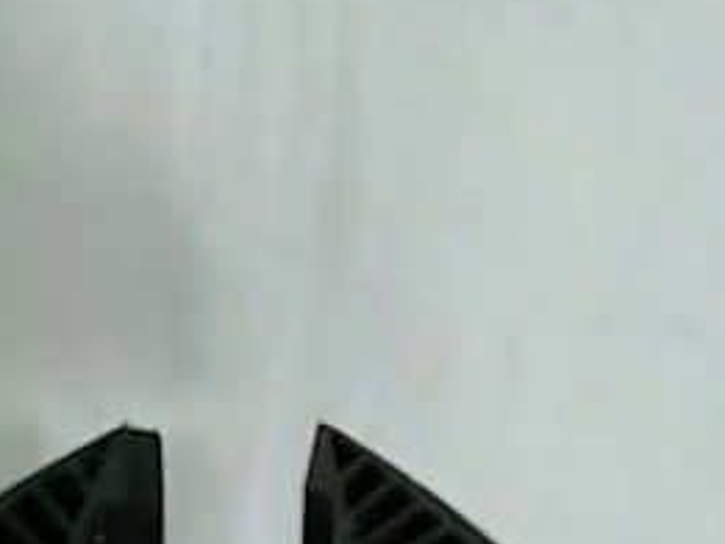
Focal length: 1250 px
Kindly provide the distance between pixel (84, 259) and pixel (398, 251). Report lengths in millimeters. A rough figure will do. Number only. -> 35
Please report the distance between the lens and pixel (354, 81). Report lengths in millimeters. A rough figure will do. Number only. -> 134
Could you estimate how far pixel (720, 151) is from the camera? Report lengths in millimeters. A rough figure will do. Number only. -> 138
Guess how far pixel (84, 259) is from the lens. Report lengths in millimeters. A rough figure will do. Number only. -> 136
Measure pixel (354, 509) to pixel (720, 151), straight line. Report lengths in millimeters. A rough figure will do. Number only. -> 56
